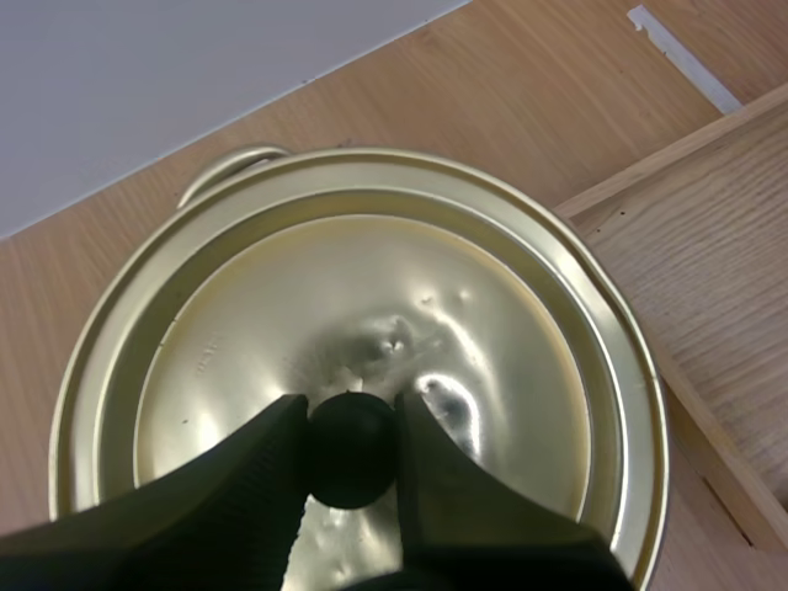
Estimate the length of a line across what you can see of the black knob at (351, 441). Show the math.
Actual span ≈ 2.8 cm
Opposite edges: (351, 392), (351, 509)
Span in the image = 509 - 392 = 117 px
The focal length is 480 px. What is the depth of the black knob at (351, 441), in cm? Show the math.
Distance from the camera = focal length × actual span / span in the image = 480 × 2.8 / 117 = 11.5 cm
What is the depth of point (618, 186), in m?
0.221
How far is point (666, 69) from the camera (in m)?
0.265
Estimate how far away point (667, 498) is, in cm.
13.6
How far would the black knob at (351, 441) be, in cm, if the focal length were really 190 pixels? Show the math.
Distance from the camera = focal length × actual span / span in the image = 190 × 2.8 / 117 = 4.5 cm
